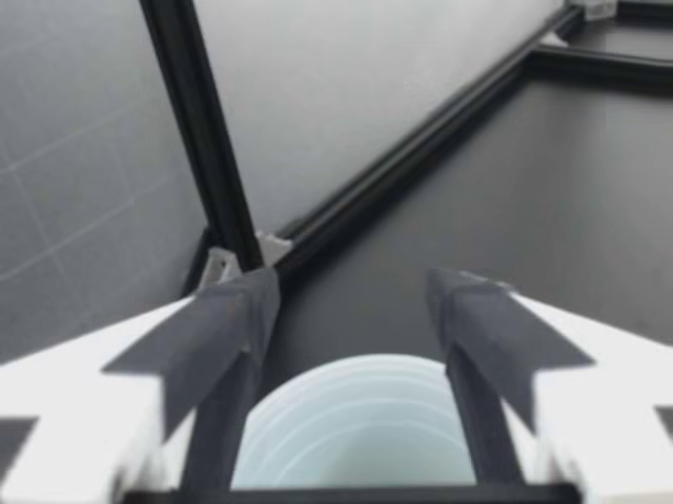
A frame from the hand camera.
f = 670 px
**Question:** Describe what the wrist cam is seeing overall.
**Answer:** Two dark grey and white gripper fingers come in from the lower left and right, with a pale round dish-like item between them at the bottom edge. Behind them is a dark flat surface bordered by black frame bars with light corner brackets. Grey panels sit beyond the frame, and the left one has a faint grid of lines.

**Question:** Measure the straight-line distance from the point seen at x=357, y=431 to the spot at pixel x=393, y=340. Answer in centimetres.
**Answer:** Roughly 8 cm.

**Question:** Looking at this photo, what's the depth of the point seen at x=357, y=431 (centimetres)?
**Answer:** Roughly 32 cm.

**Question:** Range to the spot at pixel x=393, y=340 (centimetres)?
**Answer:** Roughly 38 cm.

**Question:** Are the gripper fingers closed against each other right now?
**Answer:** No, they're apart.

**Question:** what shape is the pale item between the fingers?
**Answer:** Round, with concentric rings

